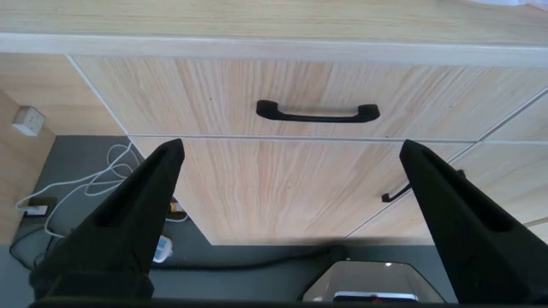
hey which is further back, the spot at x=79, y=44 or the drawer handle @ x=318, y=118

The drawer handle @ x=318, y=118, I'd say.

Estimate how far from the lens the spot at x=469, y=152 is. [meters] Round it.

Approximately 0.39 meters.

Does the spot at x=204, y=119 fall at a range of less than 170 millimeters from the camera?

no

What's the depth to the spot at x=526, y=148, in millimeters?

Maybe 379 millimeters.

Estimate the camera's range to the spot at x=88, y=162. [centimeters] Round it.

I'd say 106 centimeters.

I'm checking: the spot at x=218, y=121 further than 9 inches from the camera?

yes

